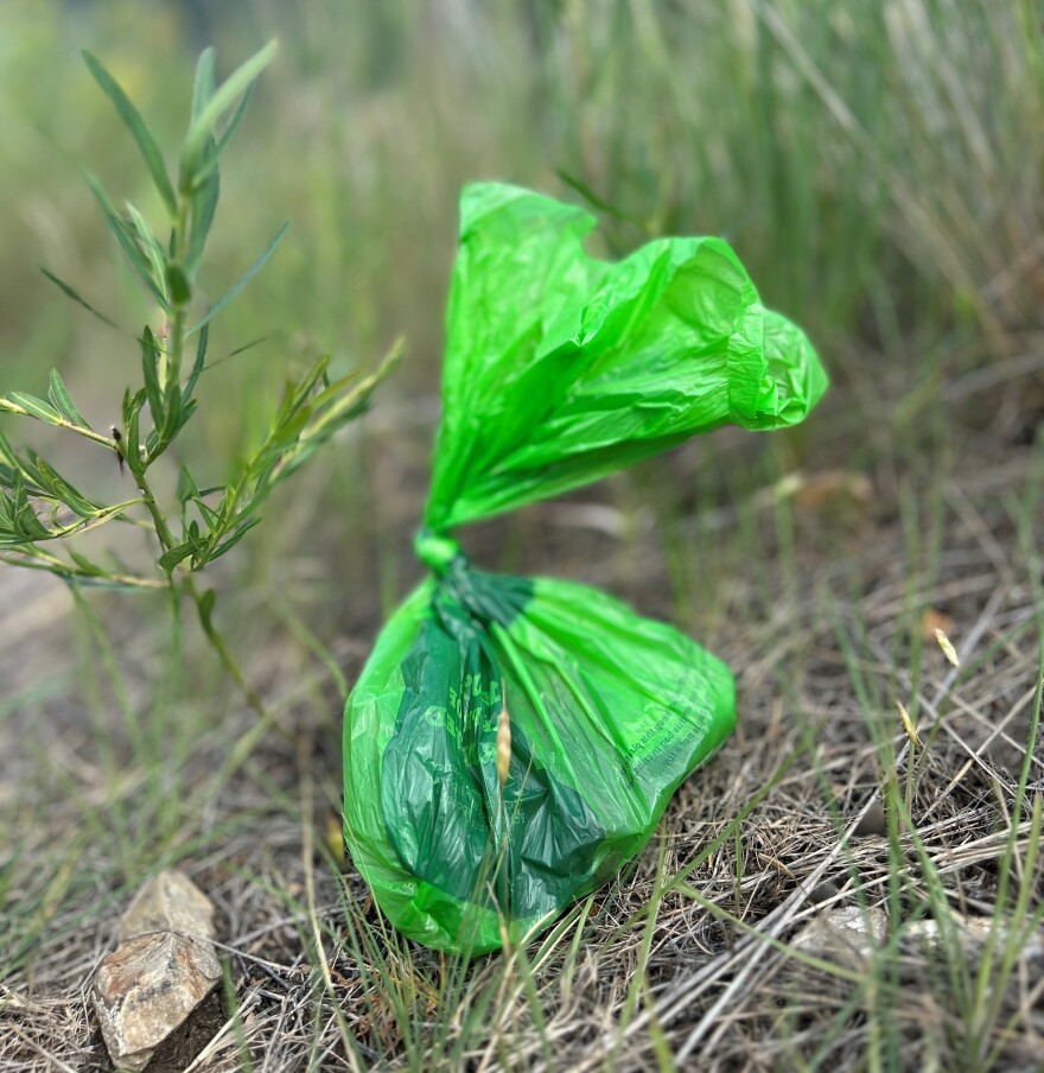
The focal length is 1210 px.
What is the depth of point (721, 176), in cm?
51.2
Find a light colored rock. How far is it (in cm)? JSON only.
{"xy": [169, 908], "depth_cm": 36.2}
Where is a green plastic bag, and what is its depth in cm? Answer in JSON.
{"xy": [552, 641], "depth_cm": 37.5}
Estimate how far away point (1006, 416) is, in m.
0.51
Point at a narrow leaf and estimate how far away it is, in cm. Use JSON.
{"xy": [137, 132], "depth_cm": 29.1}
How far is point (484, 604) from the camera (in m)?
0.38
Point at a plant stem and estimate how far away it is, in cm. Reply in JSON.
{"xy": [224, 651], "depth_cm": 38.6}
